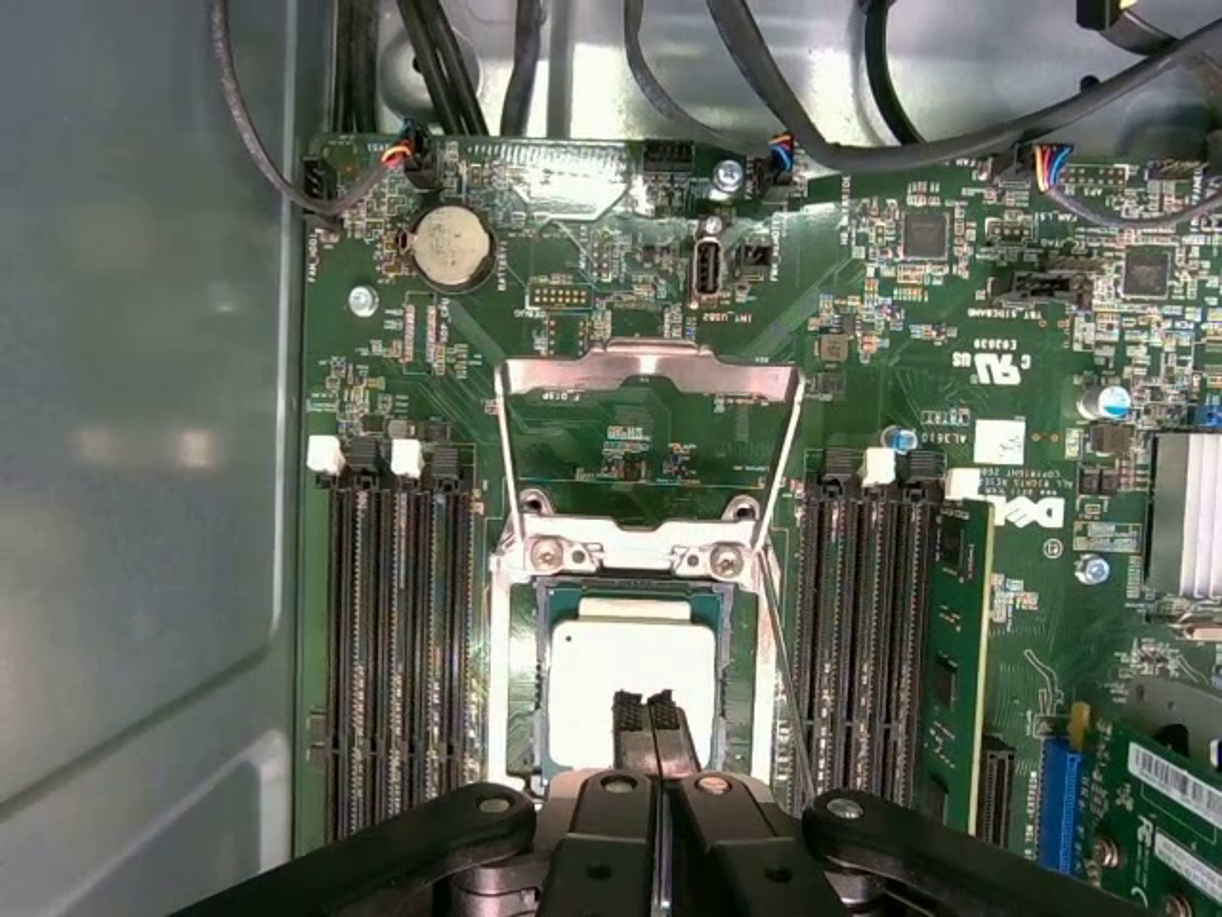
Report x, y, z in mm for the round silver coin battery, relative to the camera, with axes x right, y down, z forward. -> (-39, -59, 194)
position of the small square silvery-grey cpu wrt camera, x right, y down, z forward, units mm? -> (-1, 48, 195)
